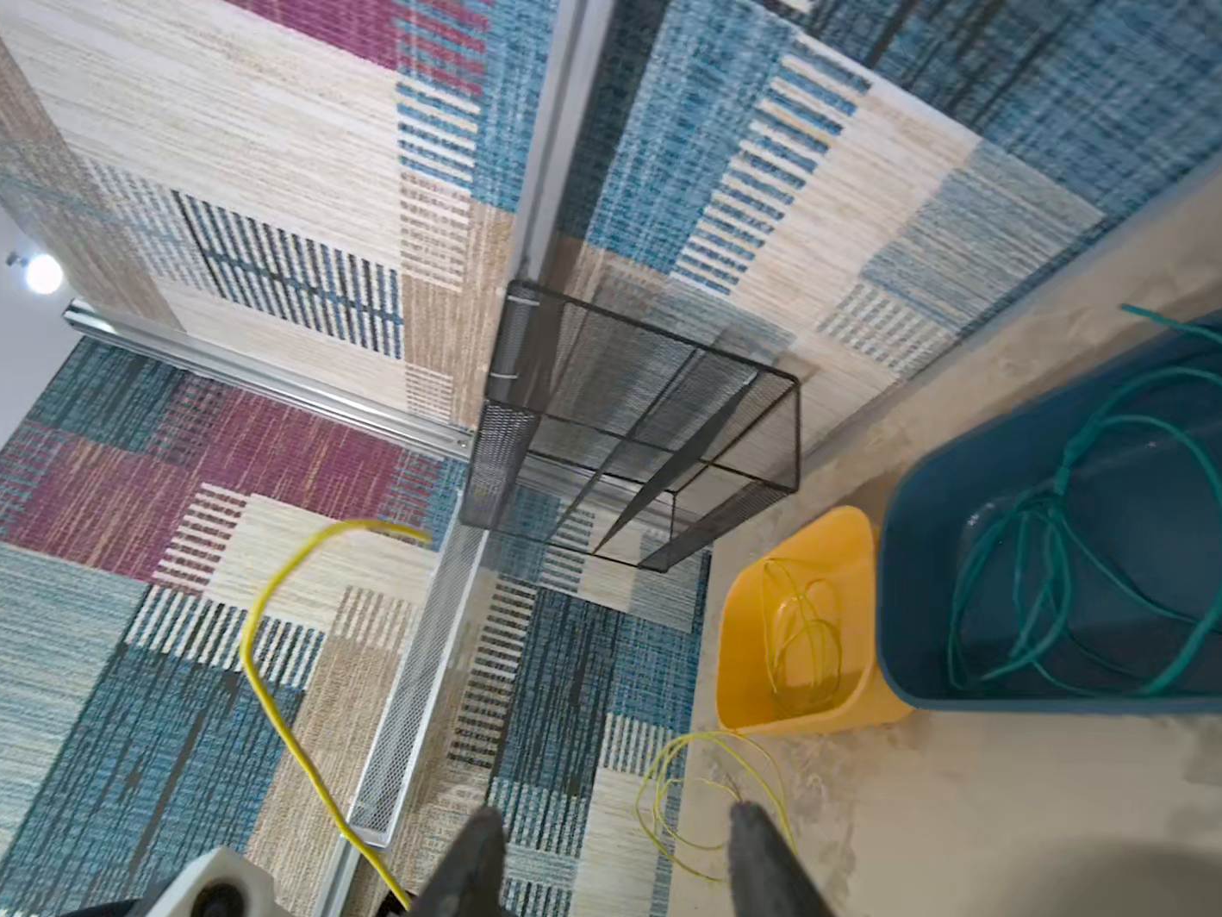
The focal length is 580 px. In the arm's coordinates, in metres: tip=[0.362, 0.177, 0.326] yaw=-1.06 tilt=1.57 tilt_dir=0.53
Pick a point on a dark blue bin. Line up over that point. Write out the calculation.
Dark blue bin: pixel (1139, 501)
Where the gripper would land: right of the image
Error right in the image ≈ 0.061 m (measured parallel to the ground, though from here the point appears left of the landing spot)
Error up in the image ≈ 0.227 m
Image right, in the arm's axes = (cos(yaw), sin(yaw)) = (cos(-1.06), sin(-1.06)) = (0.489, -0.872)
Image up, in the arm's axes = (-sin(yaw), cos(yaw)) = (0.872, 0.489)
Move = error right × image right + error up × image up = 0.061 × (0.489, -0.872) + 0.227 × (0.872, 0.489) = (0.228, 0.058) m
Goal = tip + move = (0.362, 0.177) + (0.228, 0.058) = (0.590, 0.235) m
Distance to move = √(0.228² + 0.058²) = 0.235 m
Lined up already (within 0.02 m)? 0.235 ≥ 0.02, so no
